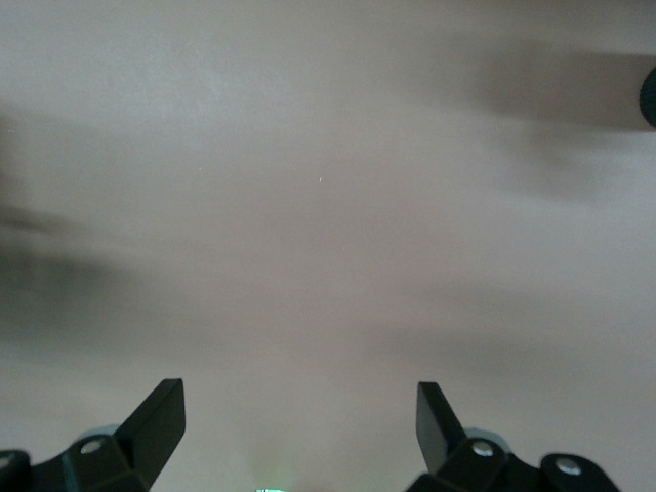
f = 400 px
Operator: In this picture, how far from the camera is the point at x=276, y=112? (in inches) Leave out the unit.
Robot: 21.6
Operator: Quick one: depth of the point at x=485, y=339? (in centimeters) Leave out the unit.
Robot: 59.9
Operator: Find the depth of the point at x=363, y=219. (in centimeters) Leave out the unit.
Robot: 57.3
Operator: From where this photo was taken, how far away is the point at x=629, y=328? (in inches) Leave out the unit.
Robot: 23.1
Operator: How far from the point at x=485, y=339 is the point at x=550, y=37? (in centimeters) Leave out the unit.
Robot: 42.8
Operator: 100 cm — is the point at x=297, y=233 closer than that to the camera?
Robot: yes
